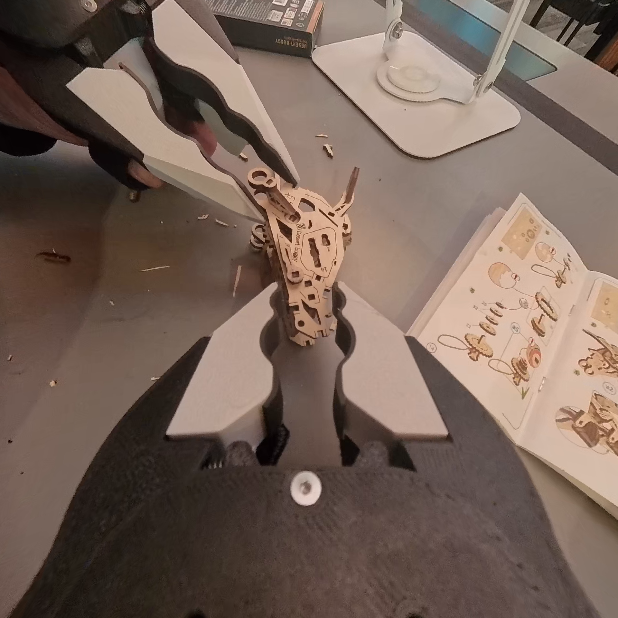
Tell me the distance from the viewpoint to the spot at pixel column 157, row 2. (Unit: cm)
That's 12.7 cm.
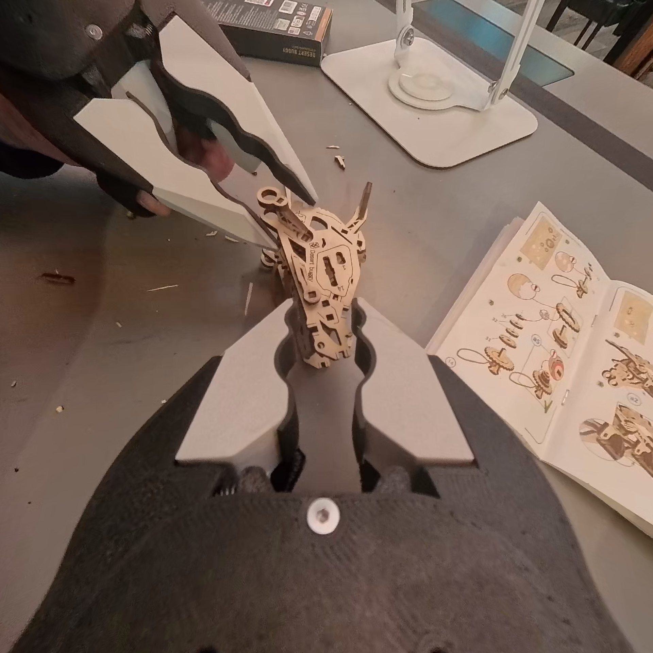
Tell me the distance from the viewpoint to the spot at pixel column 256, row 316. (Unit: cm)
That's 19.2 cm.
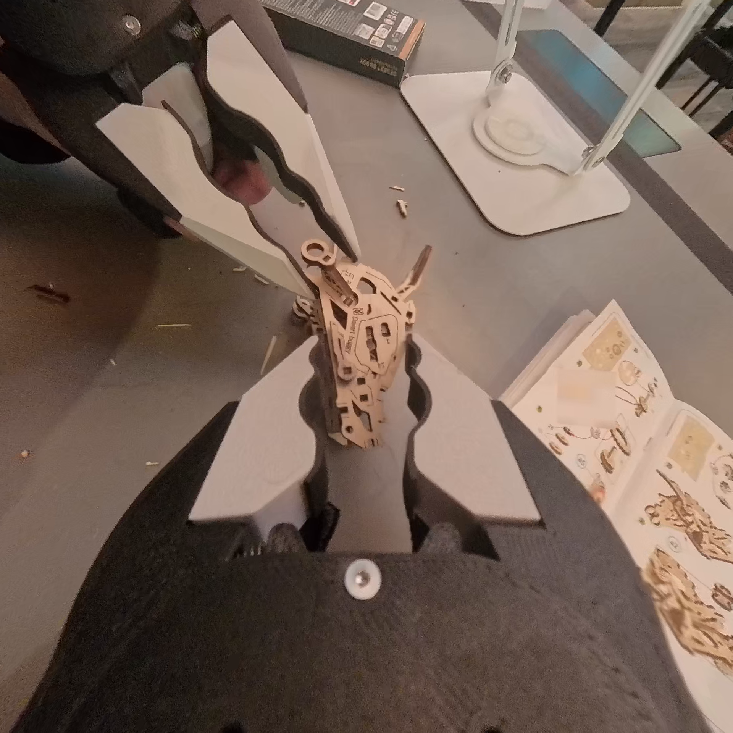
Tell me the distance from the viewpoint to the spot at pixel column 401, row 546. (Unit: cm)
That's 16.2 cm.
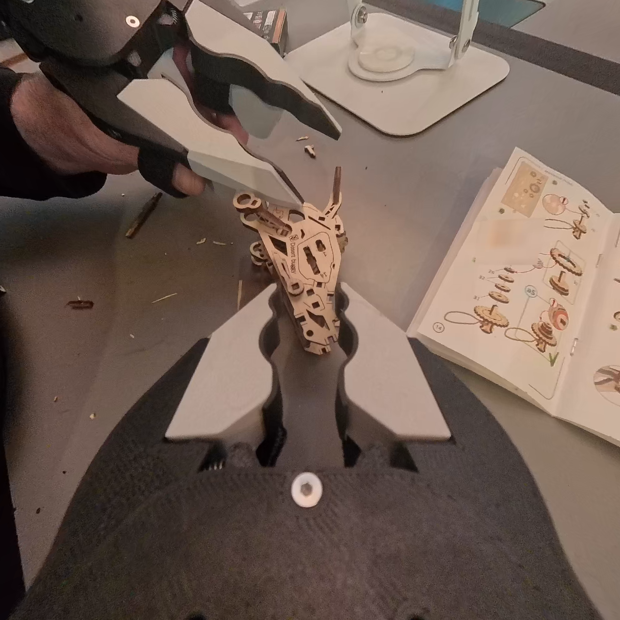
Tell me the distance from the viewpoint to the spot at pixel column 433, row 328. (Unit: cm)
That's 15.3 cm.
